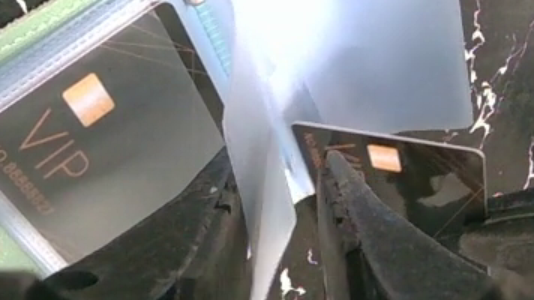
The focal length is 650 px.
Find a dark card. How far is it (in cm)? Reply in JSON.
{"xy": [102, 140], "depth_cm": 16.1}
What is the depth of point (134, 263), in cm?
7.9
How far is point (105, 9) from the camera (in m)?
0.150
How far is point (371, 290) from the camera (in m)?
0.069
